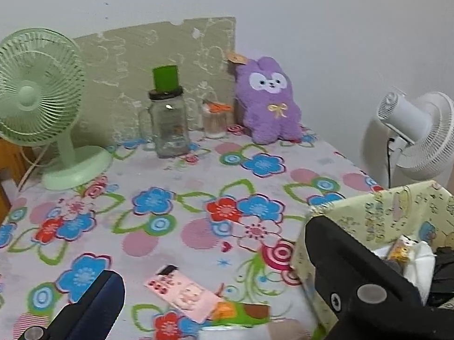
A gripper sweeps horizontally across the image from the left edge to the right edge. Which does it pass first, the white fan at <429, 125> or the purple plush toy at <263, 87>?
the purple plush toy
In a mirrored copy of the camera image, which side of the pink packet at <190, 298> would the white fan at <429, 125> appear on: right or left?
left
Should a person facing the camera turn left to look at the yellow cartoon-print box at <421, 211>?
yes
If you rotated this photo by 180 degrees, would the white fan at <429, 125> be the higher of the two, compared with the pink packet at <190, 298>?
no
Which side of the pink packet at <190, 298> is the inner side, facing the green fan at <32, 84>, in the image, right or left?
left
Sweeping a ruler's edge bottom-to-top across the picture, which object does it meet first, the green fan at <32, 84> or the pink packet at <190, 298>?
the pink packet
